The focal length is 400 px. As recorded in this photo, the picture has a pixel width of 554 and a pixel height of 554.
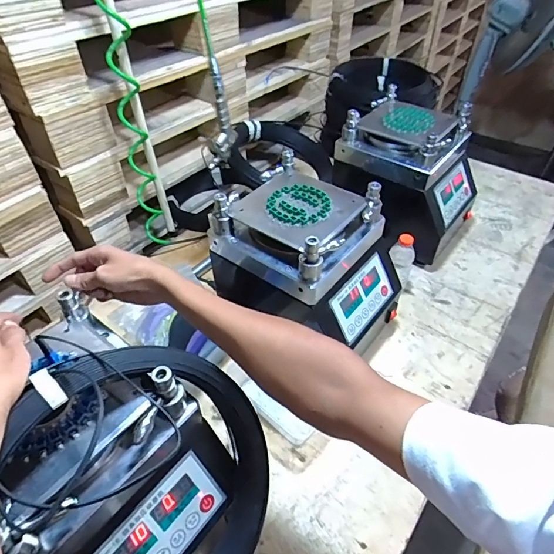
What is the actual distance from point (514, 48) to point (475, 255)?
1.37 meters

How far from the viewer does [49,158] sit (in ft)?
2.68

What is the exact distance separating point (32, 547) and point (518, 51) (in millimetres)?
2246

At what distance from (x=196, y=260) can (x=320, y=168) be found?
1.706 feet

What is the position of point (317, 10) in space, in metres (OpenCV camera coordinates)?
(0.125, -0.813, 1.224)

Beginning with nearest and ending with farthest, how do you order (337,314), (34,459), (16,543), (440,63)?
(16,543), (34,459), (337,314), (440,63)

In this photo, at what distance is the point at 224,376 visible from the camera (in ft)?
1.49

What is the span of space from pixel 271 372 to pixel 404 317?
1.710 ft

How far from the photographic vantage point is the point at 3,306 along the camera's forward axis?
0.88m

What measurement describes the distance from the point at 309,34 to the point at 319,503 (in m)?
1.29

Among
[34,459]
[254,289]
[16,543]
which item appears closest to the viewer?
[16,543]

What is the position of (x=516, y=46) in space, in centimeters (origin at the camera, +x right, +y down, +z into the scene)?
(104.0, -100.2, 174.1)

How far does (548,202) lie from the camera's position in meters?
1.09

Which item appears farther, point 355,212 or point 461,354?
point 461,354

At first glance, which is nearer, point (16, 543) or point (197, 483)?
point (16, 543)

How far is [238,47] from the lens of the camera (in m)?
1.03

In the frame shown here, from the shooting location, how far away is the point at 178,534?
447 millimetres

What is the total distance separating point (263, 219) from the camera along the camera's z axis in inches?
24.63

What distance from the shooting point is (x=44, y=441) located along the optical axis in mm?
373

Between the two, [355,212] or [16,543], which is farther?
[355,212]

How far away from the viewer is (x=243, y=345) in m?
0.41

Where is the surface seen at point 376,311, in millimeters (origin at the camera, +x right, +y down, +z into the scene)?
(174, 61, 701)

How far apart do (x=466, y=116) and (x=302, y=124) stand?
0.65 meters
